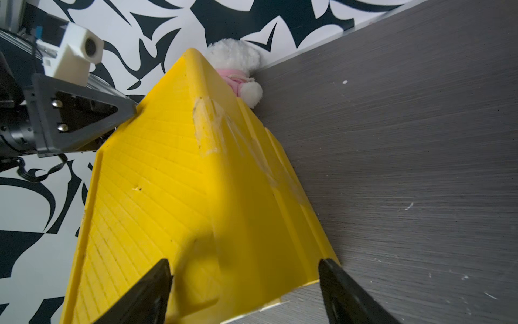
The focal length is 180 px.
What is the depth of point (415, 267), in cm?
20.0
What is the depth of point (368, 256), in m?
0.225
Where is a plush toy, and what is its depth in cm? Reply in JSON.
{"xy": [232, 57], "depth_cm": 39.9}
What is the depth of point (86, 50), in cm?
21.3
